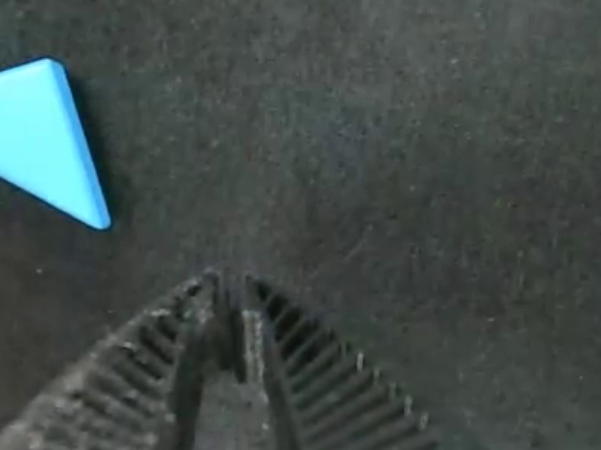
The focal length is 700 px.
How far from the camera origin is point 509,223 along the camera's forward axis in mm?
145

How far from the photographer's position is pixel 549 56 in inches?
5.53

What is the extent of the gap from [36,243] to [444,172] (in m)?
0.09

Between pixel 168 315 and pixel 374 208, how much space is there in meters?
0.05

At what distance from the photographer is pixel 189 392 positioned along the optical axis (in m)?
0.11

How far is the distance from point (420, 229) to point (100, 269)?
67 mm

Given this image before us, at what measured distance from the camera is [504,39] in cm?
14.0

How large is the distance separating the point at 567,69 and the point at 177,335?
9.3 cm

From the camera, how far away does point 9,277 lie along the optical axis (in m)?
0.14

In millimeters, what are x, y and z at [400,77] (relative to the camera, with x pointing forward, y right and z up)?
(141, 20, 30)

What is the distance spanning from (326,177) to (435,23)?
3.8cm

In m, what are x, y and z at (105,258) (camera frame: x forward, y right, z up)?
(0.145, -0.041, -0.007)

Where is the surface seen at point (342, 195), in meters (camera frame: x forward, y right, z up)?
(0.144, 0.009, 0.006)

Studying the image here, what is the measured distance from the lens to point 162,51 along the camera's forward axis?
0.14 metres

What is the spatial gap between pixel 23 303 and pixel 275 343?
0.209 feet

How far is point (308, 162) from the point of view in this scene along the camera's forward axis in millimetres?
143

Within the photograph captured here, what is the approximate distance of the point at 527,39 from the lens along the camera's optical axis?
14.0cm

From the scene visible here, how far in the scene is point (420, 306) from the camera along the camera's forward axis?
0.15 metres
